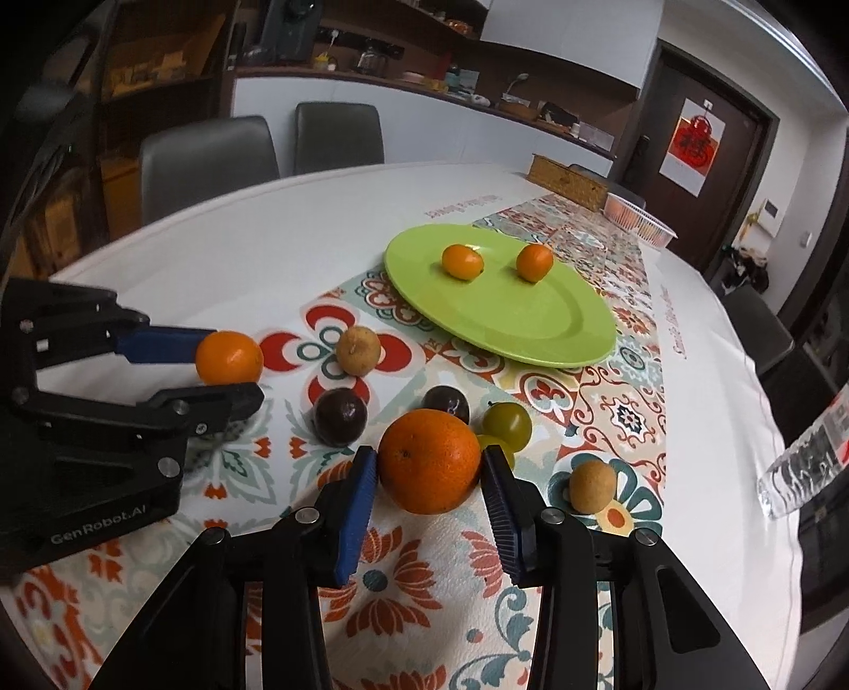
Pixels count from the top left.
closest to lens, the dark purple fruit @ (340, 415) or the orange @ (429, 454) = the orange
the green fruit @ (505, 420) distance from viewpoint = 6 inches
the green plate observed depth = 11 inches
